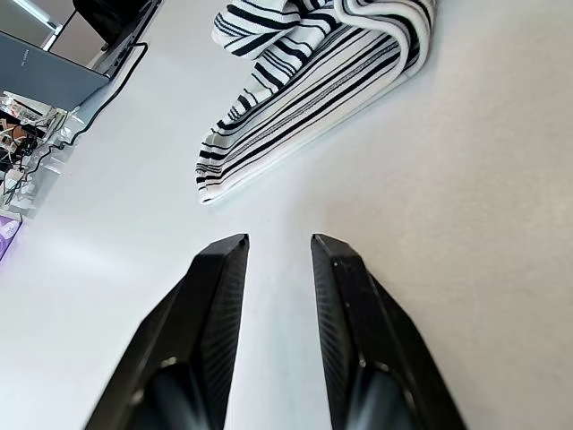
Of the spot at pixel (405,94) and the spot at pixel (254,175), which lies nearer to the camera?
Answer:
Pretty sure it's the spot at pixel (405,94).
Which is farther from the spot the photo was taken from, the spot at pixel (232,118) or the spot at pixel (316,198)?
Answer:
The spot at pixel (232,118).
I want to know how far the spot at pixel (277,20) is from the camera.
Answer:
Maybe 157 mm.
What's the difference between how far the spot at pixel (252,83) is and how far the spot at pixel (365,211) is from the camera?
Answer:
It's 76 mm farther away.
